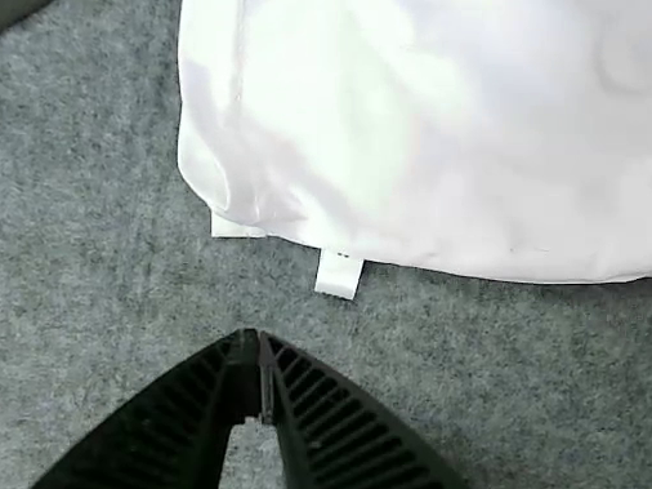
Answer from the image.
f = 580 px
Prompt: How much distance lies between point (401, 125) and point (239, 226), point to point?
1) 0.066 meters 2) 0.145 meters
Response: 1)

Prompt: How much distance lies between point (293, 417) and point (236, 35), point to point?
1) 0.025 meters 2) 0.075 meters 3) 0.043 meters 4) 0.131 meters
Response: 4)

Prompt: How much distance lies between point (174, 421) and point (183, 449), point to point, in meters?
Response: 0.007 meters

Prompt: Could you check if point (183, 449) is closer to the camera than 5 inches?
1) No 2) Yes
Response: 2)

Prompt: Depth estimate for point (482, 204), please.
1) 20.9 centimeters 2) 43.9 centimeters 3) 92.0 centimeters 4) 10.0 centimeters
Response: 1)

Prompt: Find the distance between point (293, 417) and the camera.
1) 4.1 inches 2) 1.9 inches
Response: 1)

